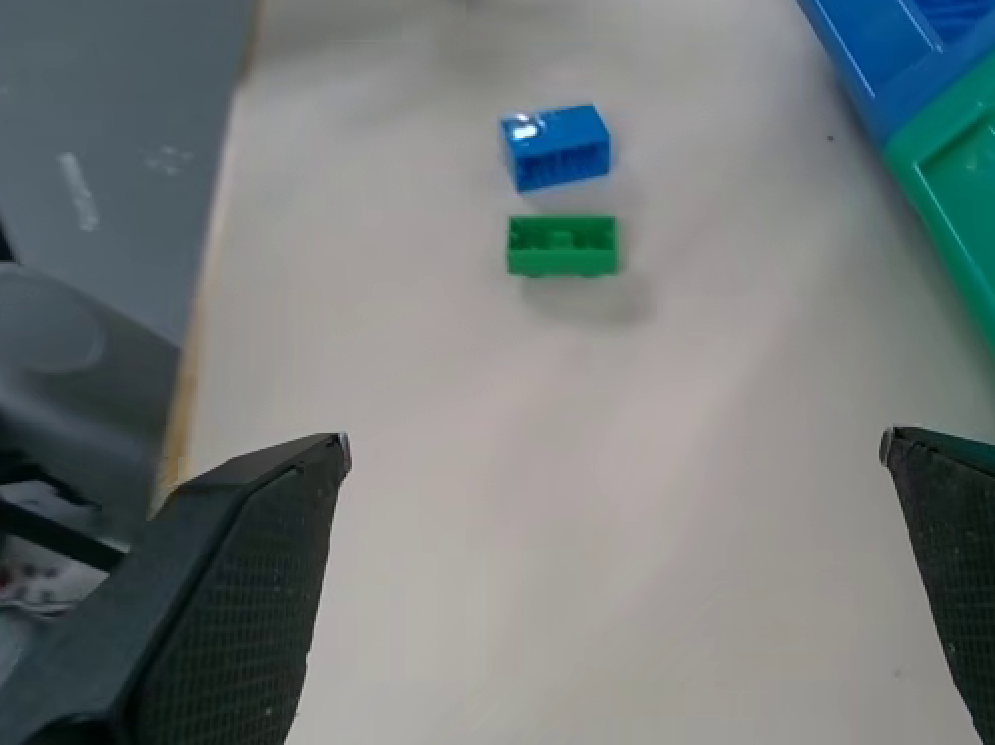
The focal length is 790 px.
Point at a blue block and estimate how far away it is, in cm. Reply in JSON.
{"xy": [556, 144], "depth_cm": 24.4}
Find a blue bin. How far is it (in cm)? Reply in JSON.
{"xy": [942, 4], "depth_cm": 27.3}
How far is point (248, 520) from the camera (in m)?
0.072
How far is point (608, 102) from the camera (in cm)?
28.4
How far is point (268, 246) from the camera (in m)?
0.245
